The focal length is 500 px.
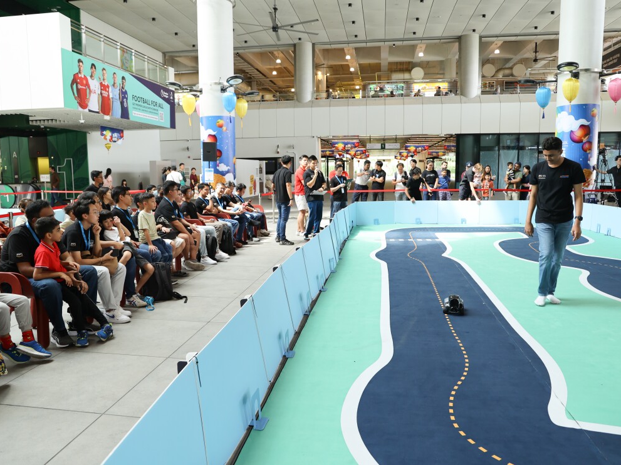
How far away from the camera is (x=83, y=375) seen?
389 centimetres

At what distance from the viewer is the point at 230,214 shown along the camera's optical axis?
10.5 metres

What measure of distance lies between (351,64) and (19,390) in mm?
30653

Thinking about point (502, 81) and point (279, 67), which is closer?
point (502, 81)

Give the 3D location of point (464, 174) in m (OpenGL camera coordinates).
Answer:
(4.58, 1.72, -14.98)

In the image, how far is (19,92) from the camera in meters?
12.6

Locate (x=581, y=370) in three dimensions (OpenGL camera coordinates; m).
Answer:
(2.11, -1.08, -3.94)

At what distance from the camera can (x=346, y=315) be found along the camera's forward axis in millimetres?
5452

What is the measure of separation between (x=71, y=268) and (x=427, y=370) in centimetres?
332

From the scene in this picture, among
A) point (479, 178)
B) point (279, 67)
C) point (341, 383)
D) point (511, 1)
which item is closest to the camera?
point (341, 383)

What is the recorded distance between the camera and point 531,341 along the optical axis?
15.1 ft

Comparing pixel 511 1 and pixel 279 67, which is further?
pixel 279 67

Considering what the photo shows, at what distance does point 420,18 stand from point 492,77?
11981mm

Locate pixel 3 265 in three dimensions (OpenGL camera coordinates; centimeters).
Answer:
(-280, -30, -445)

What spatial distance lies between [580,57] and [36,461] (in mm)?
14905

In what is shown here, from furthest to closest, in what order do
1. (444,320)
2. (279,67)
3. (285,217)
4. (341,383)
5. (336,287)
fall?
(279,67) → (285,217) → (336,287) → (444,320) → (341,383)

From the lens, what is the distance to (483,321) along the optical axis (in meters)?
5.20

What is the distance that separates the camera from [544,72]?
26.8m

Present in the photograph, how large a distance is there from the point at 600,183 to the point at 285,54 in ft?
57.6

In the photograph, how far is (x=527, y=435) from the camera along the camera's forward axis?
2.96 meters

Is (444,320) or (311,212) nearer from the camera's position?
(444,320)

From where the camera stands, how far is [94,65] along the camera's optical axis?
45.8 ft

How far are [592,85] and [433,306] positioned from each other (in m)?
10.8
